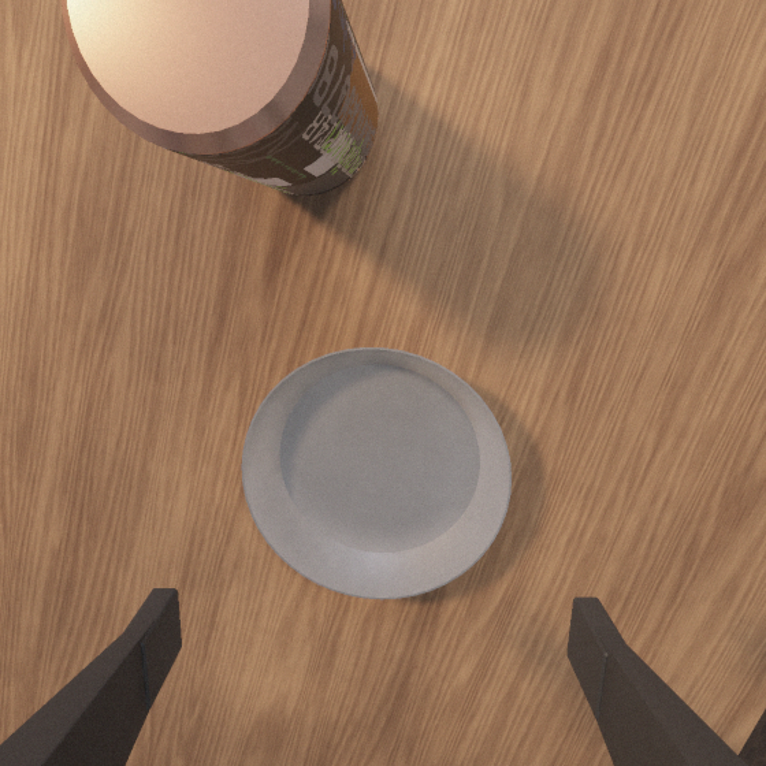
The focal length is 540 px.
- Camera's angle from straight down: 15 deg
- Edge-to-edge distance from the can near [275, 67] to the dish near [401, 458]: 69 mm
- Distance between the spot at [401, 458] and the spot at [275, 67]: 189 mm
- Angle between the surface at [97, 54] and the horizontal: 0 deg
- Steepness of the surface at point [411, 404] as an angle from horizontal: 0 deg
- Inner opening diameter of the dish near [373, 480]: 126 mm
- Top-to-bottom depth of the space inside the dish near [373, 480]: 22 mm
